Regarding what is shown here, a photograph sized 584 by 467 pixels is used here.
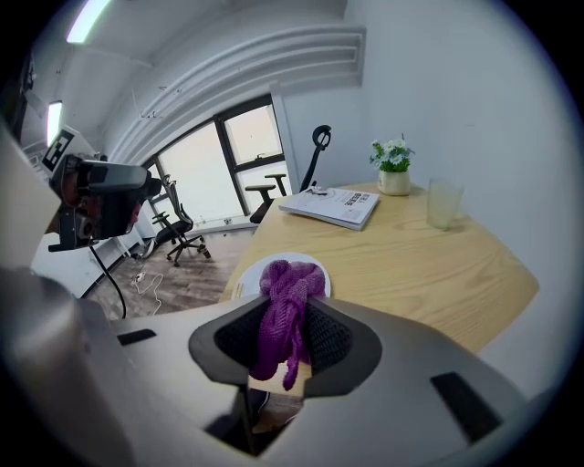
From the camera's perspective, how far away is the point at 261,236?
0.361m

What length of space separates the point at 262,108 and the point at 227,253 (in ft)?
6.773

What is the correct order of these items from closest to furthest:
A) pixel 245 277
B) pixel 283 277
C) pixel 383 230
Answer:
pixel 283 277 < pixel 245 277 < pixel 383 230

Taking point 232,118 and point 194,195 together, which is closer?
point 232,118

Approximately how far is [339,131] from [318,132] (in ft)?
2.382

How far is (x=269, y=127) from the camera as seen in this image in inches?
67.18

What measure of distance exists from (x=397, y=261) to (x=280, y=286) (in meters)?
0.208

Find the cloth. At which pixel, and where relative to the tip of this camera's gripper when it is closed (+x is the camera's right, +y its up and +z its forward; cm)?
(286, 306), offset (0.6, 0.0, -2.1)

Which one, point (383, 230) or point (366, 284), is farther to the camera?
point (383, 230)

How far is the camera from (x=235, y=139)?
72.60 inches

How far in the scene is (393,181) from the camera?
1.192 ft

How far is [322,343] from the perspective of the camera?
69 mm

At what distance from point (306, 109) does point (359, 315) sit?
192.4 centimetres

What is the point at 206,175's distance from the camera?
7.091 ft

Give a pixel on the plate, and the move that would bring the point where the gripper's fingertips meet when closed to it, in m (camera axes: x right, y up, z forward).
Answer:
(248, 279), offset (-0.063, -0.037, 0.121)

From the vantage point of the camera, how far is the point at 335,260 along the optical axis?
23.1 cm

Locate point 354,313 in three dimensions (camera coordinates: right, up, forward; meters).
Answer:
(0.036, -0.047, 0.064)

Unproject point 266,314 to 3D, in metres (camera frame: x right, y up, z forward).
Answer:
(-0.015, -0.059, 0.085)

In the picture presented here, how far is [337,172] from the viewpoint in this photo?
5.363 ft
